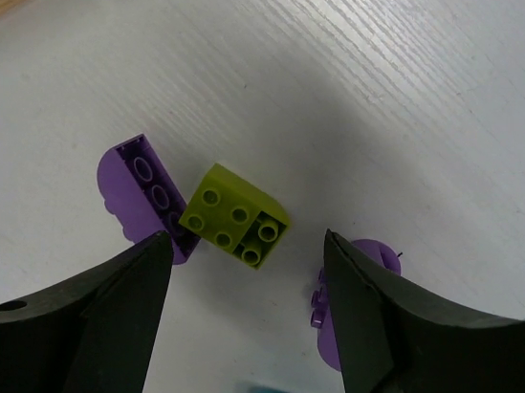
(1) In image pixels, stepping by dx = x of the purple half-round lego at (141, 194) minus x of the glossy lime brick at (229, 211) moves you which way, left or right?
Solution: left
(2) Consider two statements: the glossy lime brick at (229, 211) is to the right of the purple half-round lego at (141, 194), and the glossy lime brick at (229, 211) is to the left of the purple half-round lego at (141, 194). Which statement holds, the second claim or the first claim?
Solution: the first claim
